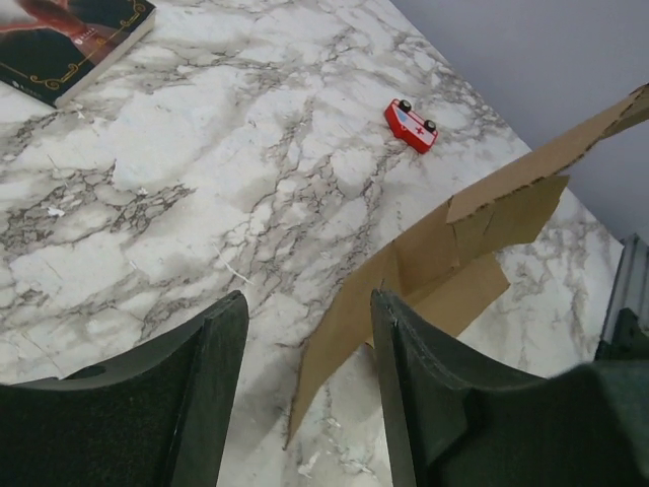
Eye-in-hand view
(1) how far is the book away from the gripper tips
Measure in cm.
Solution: 30.4 centimeters
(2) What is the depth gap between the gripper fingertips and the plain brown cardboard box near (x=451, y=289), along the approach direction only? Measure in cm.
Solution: 12.6 centimeters
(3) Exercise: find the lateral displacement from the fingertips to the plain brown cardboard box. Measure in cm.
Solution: Right by 12.4 centimeters
